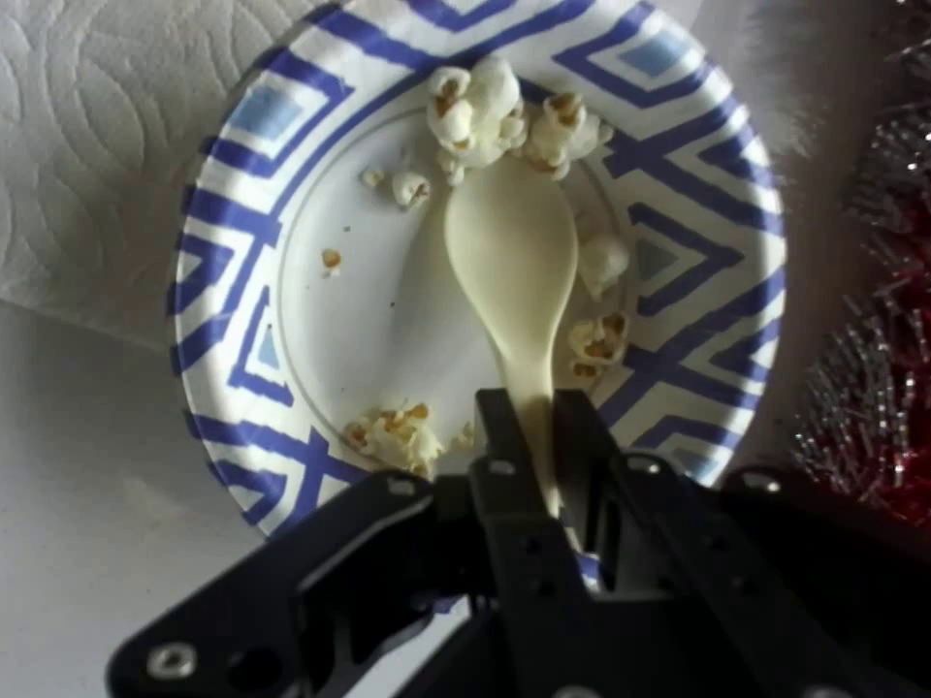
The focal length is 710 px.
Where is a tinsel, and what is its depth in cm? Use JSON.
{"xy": [909, 439], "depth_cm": 21.1}
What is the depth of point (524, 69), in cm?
16.9
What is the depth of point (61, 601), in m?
0.186
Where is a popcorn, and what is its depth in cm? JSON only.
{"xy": [568, 134], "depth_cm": 17.9}
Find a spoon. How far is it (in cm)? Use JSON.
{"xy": [512, 243], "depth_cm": 18.1}
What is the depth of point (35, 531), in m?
0.180
